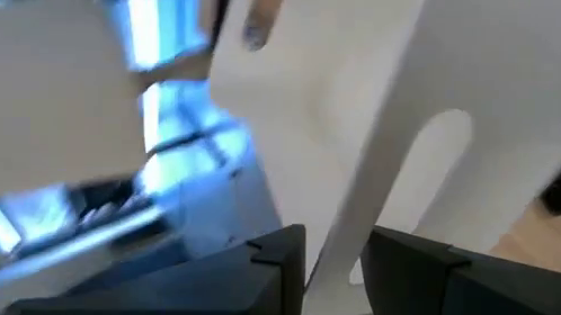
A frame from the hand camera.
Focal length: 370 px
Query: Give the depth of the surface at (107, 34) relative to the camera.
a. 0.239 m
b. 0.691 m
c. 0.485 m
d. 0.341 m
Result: c.
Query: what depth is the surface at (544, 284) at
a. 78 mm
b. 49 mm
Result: b.
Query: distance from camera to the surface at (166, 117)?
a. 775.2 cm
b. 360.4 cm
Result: b.
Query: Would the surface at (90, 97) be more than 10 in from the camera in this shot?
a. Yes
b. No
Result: a.
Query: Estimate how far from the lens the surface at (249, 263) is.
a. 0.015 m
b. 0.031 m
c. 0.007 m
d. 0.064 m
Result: d.
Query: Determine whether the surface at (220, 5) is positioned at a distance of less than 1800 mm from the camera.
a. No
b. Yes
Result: b.
